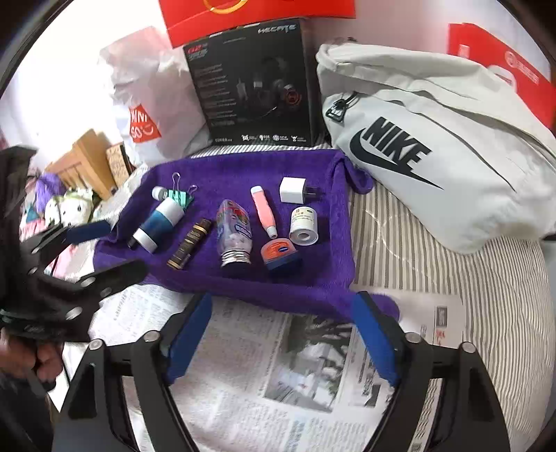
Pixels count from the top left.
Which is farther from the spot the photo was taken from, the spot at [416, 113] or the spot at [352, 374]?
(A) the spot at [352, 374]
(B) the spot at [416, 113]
B
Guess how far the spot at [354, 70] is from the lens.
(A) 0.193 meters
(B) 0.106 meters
A
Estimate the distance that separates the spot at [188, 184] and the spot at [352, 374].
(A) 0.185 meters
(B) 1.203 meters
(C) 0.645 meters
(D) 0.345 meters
D
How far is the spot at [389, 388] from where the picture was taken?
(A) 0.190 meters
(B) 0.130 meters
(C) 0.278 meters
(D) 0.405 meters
B
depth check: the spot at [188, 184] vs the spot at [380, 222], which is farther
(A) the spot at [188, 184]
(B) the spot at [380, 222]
A
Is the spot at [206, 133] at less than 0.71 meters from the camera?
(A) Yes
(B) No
A
